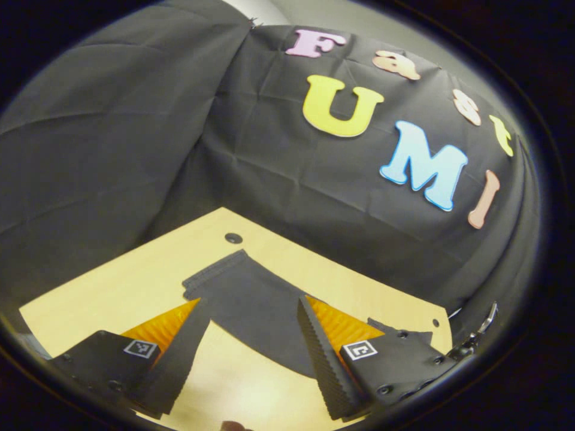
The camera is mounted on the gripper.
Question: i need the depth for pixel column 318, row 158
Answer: 83.8cm

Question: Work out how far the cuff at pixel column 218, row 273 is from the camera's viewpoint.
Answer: 43.1cm

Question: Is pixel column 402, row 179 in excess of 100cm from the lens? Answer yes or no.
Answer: No

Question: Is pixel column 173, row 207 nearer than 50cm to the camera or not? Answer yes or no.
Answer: No

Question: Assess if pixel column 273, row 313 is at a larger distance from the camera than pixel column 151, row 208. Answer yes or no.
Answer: No

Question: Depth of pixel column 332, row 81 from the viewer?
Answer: 68.1cm

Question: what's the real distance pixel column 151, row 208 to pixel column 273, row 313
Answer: 111.3cm

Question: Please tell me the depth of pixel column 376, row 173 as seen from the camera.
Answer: 75.4cm

